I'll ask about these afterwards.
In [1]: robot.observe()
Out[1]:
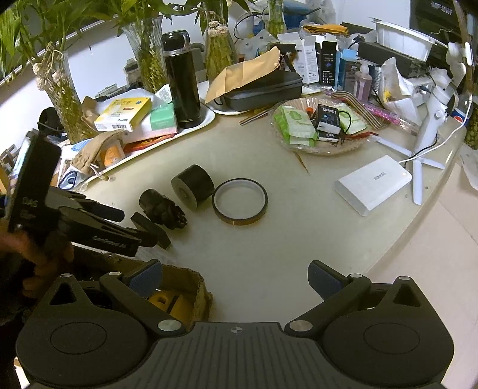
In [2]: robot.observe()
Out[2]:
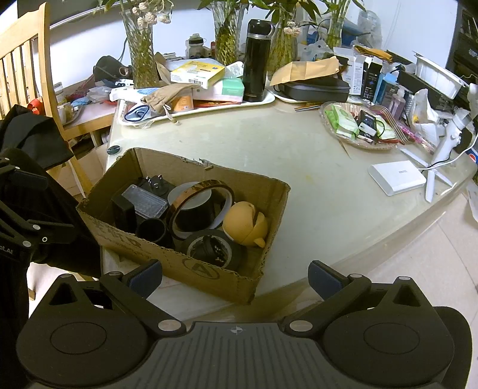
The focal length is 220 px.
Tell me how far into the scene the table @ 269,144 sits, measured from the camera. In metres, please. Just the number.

0.456

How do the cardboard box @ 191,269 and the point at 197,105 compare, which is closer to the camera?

cardboard box @ 191,269

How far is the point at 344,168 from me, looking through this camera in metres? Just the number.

0.419

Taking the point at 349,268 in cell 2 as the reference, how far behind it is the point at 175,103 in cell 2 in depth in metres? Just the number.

0.178

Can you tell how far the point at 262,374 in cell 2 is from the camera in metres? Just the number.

0.040

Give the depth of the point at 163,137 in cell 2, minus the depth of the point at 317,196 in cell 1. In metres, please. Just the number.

0.107

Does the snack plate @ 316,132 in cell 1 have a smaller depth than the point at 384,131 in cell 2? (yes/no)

Yes

